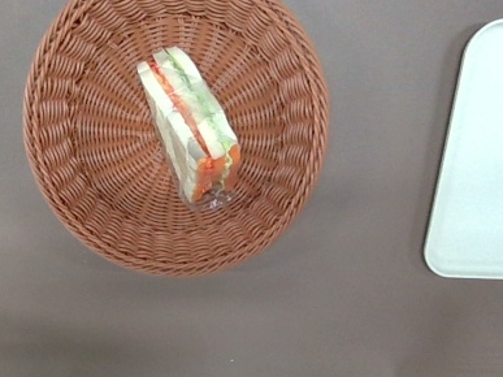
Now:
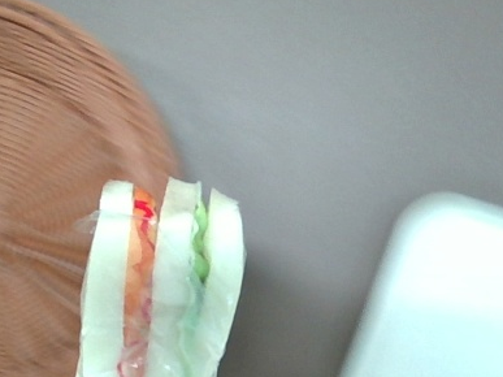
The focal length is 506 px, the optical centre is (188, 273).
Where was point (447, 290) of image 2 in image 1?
[498, 84]
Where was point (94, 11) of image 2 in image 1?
out of view
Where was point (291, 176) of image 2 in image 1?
[378, 34]
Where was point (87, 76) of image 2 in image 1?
[237, 1]
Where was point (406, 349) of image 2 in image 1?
[476, 133]
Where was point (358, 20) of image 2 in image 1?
out of view
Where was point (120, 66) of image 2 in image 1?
out of view
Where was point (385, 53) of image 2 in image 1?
out of view
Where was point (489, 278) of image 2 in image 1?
out of view
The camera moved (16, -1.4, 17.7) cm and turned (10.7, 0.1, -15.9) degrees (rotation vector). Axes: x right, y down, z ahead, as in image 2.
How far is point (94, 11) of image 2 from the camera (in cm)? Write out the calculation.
In image 1: out of view, so can't triangulate
Depth: about 34.5 cm
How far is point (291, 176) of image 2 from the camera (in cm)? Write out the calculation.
In image 1: (378, 34)
Lens distortion: small
With the camera's turn undone = (378, 34) rotated by (-10.7, -0.1, 15.9) degrees = (409, 196)
Parallax in x = 409 - 291 = 118 px
Pixels from centre = 409 - 188 = 221 px
Depth = (focal length * move right - pixels from centre * move ahead) / parallax = (506 * 16 - 221 * 17.7) / 118 = (8096 - 3911.7) / 118 = 4184.3 / 118 = 35.5 cm
